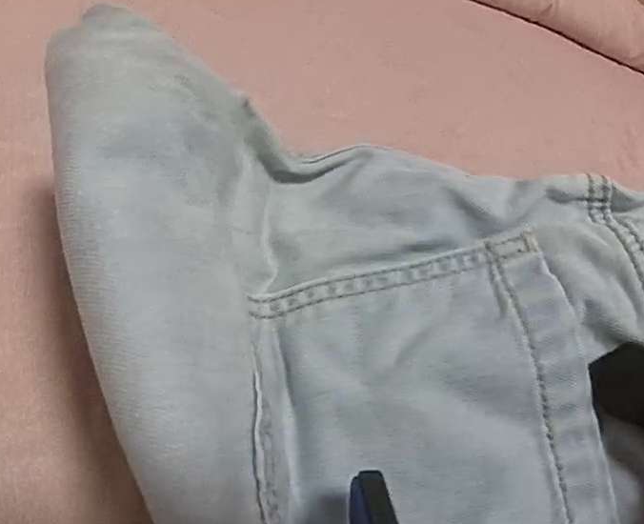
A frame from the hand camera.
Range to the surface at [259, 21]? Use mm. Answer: Estimated at 360mm.
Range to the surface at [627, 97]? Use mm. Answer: Estimated at 597mm.
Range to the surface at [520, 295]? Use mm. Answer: Estimated at 153mm.
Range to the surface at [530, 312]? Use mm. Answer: Estimated at 150mm.
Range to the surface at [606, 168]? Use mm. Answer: Estimated at 424mm.
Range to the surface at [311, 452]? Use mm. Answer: Estimated at 137mm.
